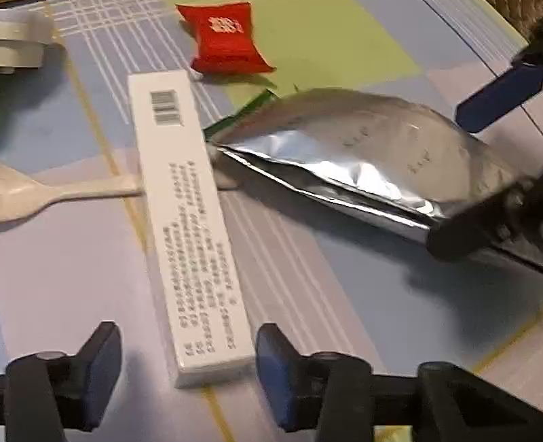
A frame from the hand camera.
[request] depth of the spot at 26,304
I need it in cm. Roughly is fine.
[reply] 19
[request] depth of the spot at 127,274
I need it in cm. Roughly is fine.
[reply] 21
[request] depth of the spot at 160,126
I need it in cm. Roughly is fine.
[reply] 20
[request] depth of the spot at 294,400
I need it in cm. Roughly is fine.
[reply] 10
